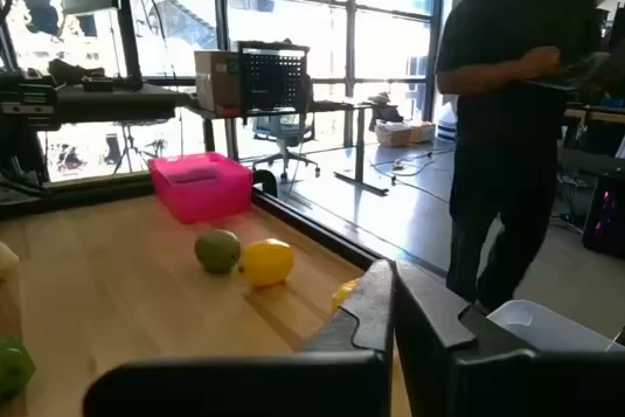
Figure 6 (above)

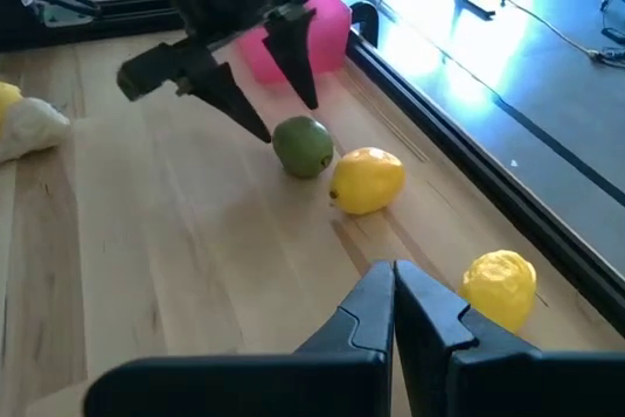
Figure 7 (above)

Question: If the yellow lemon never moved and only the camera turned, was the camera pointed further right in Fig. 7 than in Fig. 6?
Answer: No.

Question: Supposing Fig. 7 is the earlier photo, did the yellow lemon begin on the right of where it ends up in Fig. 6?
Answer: Yes.

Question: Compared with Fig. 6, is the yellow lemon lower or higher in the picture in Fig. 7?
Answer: Higher.

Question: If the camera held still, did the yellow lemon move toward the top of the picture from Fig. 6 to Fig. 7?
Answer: Yes.

